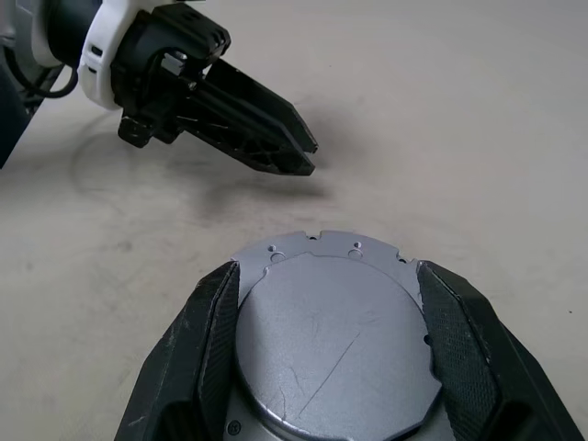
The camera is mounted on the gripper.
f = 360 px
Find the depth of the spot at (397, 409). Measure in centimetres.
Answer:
7.8 cm
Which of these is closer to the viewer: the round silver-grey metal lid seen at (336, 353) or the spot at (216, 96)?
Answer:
the round silver-grey metal lid seen at (336, 353)
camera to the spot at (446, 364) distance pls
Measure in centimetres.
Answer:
8.1 cm
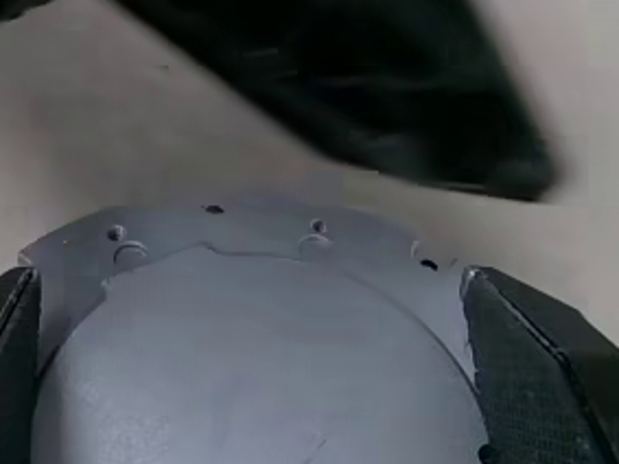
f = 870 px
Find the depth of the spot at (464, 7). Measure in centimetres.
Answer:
9.6 cm
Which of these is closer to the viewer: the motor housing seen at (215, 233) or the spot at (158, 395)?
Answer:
the spot at (158, 395)
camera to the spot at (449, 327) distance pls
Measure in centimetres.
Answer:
10.9 cm
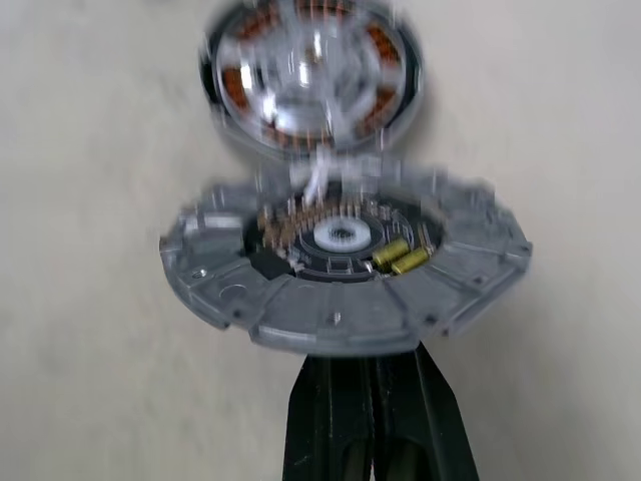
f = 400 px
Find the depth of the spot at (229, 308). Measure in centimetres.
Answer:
7.1 cm
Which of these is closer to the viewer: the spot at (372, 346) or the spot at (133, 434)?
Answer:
the spot at (372, 346)
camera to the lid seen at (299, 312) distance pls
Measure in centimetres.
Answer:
6.8 cm
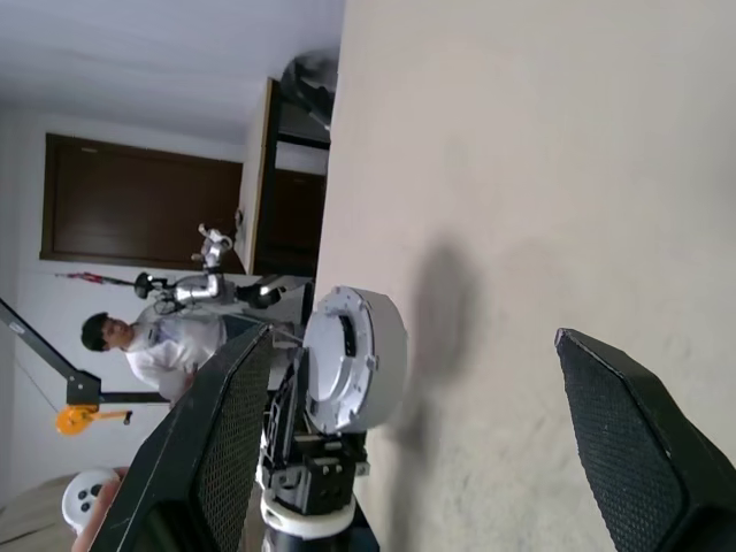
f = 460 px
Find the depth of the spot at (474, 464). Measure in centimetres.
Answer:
26.2 cm
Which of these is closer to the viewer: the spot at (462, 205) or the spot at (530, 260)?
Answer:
the spot at (530, 260)
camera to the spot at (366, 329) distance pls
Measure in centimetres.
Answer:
24.4 cm
